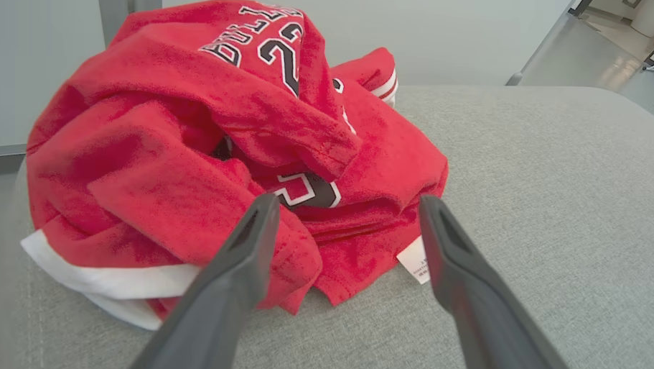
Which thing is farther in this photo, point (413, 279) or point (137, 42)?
point (413, 279)

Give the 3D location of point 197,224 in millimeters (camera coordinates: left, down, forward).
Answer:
(47, 14, 129)

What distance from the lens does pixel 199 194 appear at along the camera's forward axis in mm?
130

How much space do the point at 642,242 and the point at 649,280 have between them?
2.19 inches

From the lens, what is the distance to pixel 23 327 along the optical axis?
15.8 centimetres

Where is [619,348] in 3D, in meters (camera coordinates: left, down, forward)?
(-0.204, 0.114, 0.226)

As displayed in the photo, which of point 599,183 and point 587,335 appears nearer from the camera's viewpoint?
point 587,335

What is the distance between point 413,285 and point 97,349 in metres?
0.18

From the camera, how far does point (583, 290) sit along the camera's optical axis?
258 millimetres

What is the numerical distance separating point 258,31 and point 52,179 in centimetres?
11.5

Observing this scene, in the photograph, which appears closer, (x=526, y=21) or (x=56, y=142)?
(x=56, y=142)

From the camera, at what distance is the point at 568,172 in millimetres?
390

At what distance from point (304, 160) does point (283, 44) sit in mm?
65

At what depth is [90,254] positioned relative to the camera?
0.452ft

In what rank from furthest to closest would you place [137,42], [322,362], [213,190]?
[322,362], [137,42], [213,190]

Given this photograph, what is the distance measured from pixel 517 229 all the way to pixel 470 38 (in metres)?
0.66

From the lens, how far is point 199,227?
0.13 metres

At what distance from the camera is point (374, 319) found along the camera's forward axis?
20.9 centimetres

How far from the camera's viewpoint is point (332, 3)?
62.9 cm

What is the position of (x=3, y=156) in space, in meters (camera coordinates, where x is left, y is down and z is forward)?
(0.532, -0.046, 0.578)

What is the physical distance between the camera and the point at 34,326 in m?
0.16

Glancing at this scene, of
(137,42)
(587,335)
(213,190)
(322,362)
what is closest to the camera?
(213,190)

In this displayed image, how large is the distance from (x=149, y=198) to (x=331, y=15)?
60.3 centimetres
